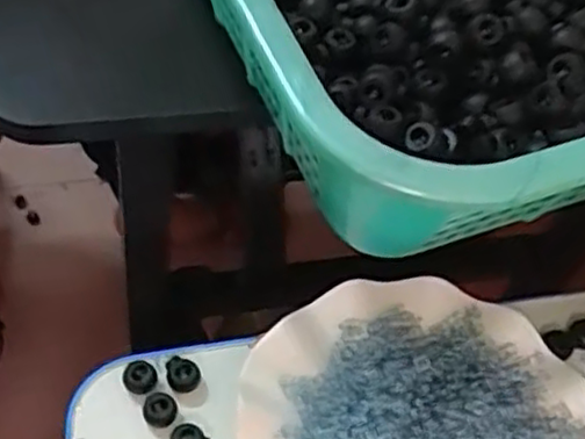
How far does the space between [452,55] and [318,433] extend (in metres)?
0.192

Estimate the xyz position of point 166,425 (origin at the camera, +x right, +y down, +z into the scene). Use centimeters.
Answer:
(-6.5, 10.6, 40.4)

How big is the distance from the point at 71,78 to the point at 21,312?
1000 millimetres

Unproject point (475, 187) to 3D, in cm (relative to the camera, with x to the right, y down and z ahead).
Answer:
(6.0, -1.0, 27.0)

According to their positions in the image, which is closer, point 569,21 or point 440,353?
point 569,21

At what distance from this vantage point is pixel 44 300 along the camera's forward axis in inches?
52.14

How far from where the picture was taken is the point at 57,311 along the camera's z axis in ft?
4.403

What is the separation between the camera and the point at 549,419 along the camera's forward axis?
0.416 m

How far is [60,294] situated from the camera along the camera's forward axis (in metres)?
1.323

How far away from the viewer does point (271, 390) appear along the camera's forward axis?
16.12 inches

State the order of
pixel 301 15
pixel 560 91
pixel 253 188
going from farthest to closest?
pixel 253 188
pixel 301 15
pixel 560 91

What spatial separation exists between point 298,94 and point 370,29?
0.418 feet

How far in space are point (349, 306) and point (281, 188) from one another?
0.559 feet

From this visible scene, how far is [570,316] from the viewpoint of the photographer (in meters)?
0.482

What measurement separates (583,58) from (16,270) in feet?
3.547

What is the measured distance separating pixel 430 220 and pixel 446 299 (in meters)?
0.127

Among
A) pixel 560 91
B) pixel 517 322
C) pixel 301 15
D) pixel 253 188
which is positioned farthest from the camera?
pixel 253 188

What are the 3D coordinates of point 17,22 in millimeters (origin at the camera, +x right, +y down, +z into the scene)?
(-144, -103, 418)

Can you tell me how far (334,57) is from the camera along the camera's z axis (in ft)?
1.276

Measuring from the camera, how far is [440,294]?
17.85 inches

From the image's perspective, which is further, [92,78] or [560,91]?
[92,78]

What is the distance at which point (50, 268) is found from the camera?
128.3 centimetres

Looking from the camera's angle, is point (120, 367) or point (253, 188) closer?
point (120, 367)
